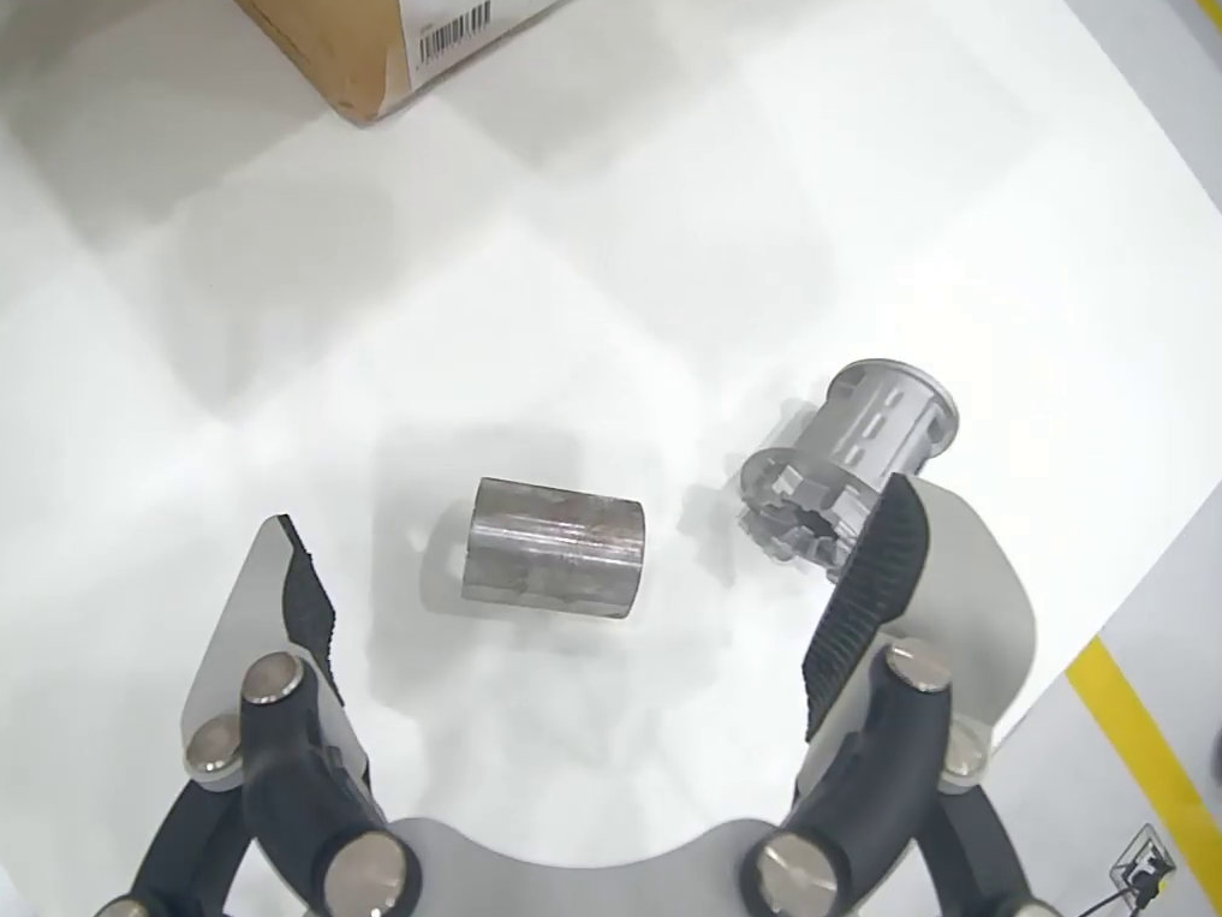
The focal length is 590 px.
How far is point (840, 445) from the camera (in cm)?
18.3
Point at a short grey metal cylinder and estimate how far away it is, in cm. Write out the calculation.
Location: (537, 548)
Edges: (467, 536), (642, 564)
Apparent size = √((642 - 467)² + (564 - 536)²) = 177 px
Physical size ≈ 5.0 cm
Distance = focal length · physical size / apparent size = 590 · 5.0 / 177 = 16.7 cm
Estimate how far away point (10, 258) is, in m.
0.184
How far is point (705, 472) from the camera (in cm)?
21.6
